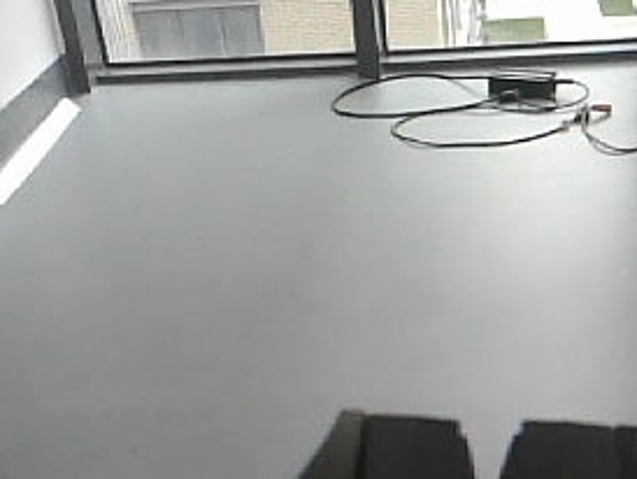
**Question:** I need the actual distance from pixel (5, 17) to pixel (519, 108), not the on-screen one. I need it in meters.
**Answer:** 1.298

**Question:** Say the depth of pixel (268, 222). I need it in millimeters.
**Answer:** 2421

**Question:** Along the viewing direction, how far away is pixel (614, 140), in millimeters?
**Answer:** 2609

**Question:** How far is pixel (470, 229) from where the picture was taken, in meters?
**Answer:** 2.269

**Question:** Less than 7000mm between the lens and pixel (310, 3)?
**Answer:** yes

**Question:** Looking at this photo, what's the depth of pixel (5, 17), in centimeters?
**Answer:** 299.3

